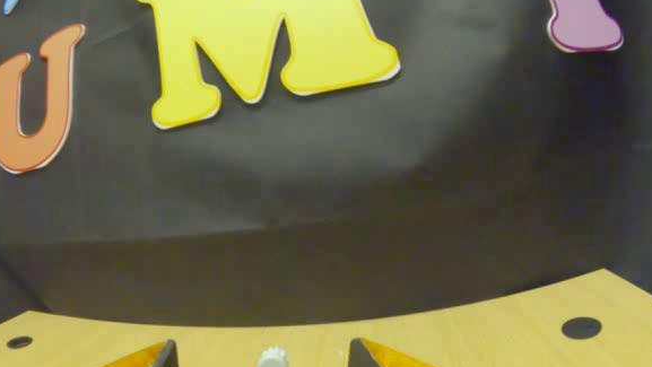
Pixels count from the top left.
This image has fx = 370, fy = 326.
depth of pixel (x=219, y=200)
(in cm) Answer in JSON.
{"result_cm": 47}
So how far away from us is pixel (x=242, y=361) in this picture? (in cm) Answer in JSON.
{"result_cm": 38}
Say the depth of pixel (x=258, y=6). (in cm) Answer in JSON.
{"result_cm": 43}
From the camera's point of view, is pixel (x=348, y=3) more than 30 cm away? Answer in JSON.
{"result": true}
